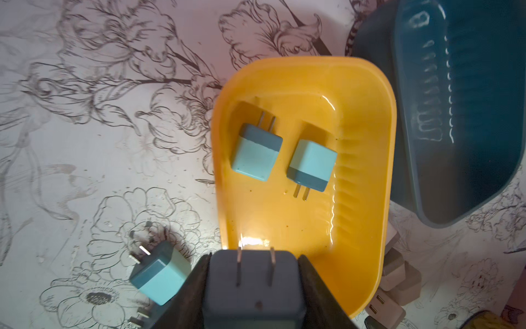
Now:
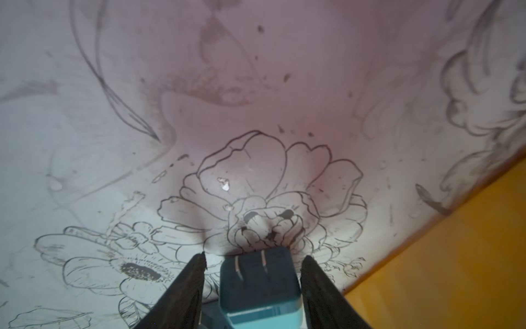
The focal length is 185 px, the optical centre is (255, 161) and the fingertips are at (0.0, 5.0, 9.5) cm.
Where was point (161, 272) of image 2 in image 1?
[110, 292]
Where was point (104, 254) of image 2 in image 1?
[74, 292]
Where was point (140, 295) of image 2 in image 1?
[108, 319]
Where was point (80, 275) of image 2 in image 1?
[67, 315]
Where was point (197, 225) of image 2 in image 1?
[110, 251]
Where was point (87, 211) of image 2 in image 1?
[57, 267]
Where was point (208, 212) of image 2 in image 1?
[110, 241]
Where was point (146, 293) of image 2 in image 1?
[110, 316]
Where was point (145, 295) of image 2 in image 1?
[110, 317]
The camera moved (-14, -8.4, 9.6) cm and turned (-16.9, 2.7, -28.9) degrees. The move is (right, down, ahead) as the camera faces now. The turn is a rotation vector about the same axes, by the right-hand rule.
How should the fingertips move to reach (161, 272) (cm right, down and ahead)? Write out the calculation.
In image 1: (110, 292)
Lens distortion: small
Without the rotation = (110, 292) rotated by (16.9, -2.7, 28.9) degrees = (79, 149)
Shift in y = 149 - 272 = -123 px
Pixels from centre = 149 - 161 = -12 px
Depth = (focal length * move down - pixels from centre * move ahead) / shift = (185 * (-8.4) - (-12) * 9.6) / (-123) = (-1554 - (-115.2)) / (-123) = -1438.8 / (-123) = 11.7 cm
Right of the camera ~ -6.0 cm
Down from the camera ~ 6.6 cm
Offset = (right, down, depth) - fingertips = (-6.0, 6.6, 11.7) - (0.0, 5.0, 9.5) = (-6.0, 1.6, 2.2) cm
Is that point where the fingertips would close? no
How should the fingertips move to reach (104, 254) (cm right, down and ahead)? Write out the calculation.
In image 1: (74, 292)
Lens distortion: small
Without the rotation = (74, 292) rotated by (16.9, -2.7, 28.9) degrees = (45, 133)
Shift in y = 133 - 254 = -121 px
Pixels from centre = 133 - 161 = -28 px
Depth = (focal length * move down - pixels from centre * move ahead) / shift = (185 * (-8.4) - (-28) * 9.6) / (-121) = (-1554 - (-268.8)) / (-121) = -1285.2 / (-121) = 10.6 cm
Right of the camera ~ -8.7 cm
Down from the camera ~ 5.0 cm
Offset = (right, down, depth) - fingertips = (-8.7, 5.0, 10.6) - (0.0, 5.0, 9.5) = (-8.7, 0.0, 1.1) cm
Is that point where the fingertips would close? no
